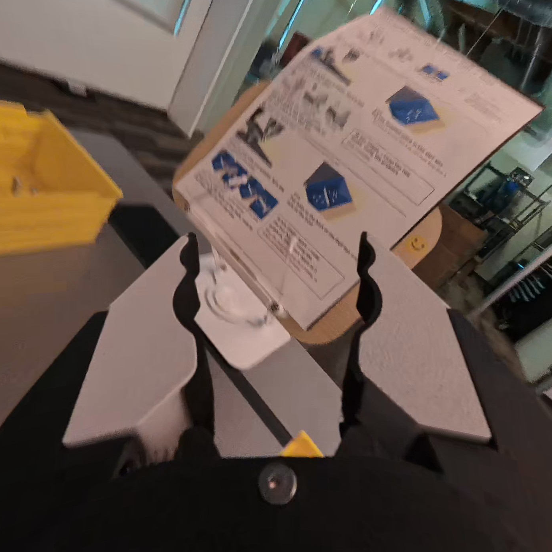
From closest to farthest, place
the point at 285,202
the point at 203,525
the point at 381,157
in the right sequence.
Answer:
the point at 203,525, the point at 381,157, the point at 285,202

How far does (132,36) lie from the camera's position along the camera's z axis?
8.725ft

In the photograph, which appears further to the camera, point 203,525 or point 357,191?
point 357,191

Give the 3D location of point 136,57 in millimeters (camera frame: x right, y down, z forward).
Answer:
(-1250, -1970, 2799)

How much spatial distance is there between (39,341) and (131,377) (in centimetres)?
36.8

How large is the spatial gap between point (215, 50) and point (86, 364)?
3631 millimetres

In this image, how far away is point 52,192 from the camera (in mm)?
526

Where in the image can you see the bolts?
(18,186)

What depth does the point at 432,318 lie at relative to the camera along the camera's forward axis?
8.6cm

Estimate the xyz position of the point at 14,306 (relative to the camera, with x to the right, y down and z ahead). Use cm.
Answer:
(-29.5, 3.3, 37.1)

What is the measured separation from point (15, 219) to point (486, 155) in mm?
549

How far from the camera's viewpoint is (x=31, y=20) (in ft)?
7.121

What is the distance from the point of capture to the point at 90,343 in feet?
0.267

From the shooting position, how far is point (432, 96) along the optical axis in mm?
392

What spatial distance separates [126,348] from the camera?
0.080 metres

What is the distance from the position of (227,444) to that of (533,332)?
5042 millimetres

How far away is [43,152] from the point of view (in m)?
0.521
